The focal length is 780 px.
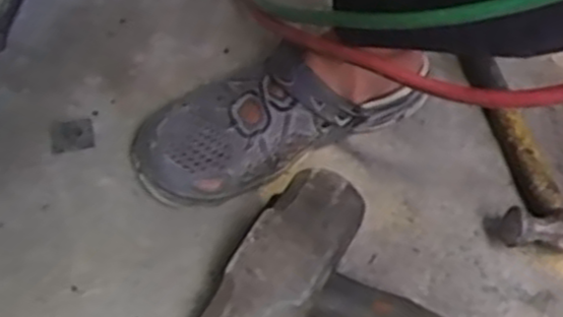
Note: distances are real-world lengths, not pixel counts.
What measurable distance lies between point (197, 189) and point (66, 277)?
118mm

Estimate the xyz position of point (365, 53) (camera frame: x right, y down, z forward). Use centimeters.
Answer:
(6.1, -7.7, 56.9)

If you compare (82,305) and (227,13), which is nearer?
(82,305)

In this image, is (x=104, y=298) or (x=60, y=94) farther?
(x=60, y=94)

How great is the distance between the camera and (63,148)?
64.7 centimetres

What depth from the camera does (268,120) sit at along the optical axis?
608 mm

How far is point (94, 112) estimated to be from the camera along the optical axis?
2.220 feet

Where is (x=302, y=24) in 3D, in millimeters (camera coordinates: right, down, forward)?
(16, -104, 602)

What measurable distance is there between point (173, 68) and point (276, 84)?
0.133m

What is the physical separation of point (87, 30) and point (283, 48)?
8.20 inches

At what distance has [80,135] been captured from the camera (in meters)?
0.652

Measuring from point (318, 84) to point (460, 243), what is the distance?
0.533 feet

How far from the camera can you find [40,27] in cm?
73.1

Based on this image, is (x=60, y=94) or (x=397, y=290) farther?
(x=60, y=94)

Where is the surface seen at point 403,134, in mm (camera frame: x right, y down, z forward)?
(105, -21, 671)

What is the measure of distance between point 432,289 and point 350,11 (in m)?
0.213

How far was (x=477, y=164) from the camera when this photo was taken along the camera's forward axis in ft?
2.121

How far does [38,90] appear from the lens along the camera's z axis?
2.260 ft

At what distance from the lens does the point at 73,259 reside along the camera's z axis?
1.911ft

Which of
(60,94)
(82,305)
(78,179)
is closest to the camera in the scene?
(82,305)

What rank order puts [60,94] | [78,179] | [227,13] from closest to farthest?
1. [78,179]
2. [60,94]
3. [227,13]

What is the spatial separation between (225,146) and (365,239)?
12.9 cm

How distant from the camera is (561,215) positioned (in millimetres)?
582
